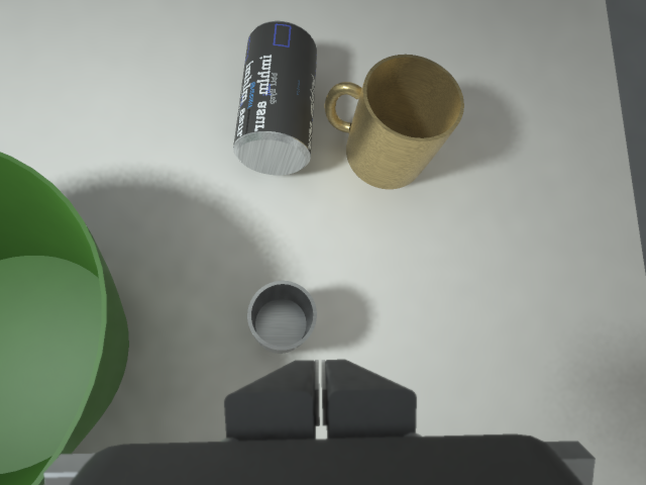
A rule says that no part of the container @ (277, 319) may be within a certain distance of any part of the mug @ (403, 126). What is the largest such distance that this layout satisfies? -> 0.13 metres
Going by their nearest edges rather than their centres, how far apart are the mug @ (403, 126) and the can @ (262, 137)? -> 0.01 metres
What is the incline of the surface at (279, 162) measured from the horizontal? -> 90°
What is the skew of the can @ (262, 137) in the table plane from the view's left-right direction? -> 87°
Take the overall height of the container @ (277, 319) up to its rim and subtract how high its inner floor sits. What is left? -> 0.05 metres
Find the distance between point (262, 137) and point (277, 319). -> 0.15 metres
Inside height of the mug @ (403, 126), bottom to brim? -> 0.08 metres
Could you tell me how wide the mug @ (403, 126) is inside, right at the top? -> 0.08 metres
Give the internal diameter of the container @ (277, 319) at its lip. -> 0.04 metres
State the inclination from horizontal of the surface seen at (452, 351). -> 0°
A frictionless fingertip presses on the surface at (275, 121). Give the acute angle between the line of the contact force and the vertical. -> 2°
